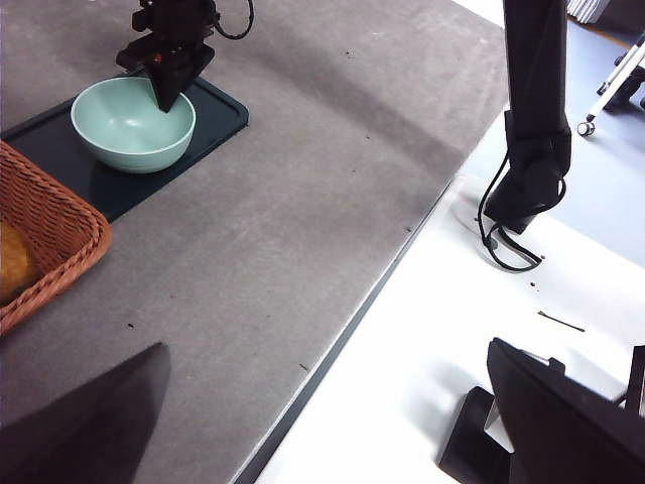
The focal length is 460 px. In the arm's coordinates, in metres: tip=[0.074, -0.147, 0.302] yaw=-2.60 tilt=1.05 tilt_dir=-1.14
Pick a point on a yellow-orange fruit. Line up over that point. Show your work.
Yellow-orange fruit: at (15, 264)
Going straight down, the gripper lands: below the image
Offset right in the image ≈ -0.214 m
Offset up in the image ≈ 0.162 m
Image right, in the arm's axes = (cos(yaw), sin(yaw)) = (cos(-2.60), sin(-2.60)) = (-0.857, -0.516)
Image up, in the arm's axes = (-sin(yaw), cos(yaw)) = (0.516, -0.857)
Move = offset right · image right + offset up · image up = -0.214 · (-0.857, -0.516) + 0.162 · (0.516, -0.857) = (0.267, -0.028) m
Target = tip + move = (0.074, -0.147) + (0.267, -0.028) = (0.341, -0.175) m
Distance to move = √(0.267² + (-0.028)²) = 0.268 m
Lined up before moving (within 0.02 m)? 0.268 ≥ 0.02, so no
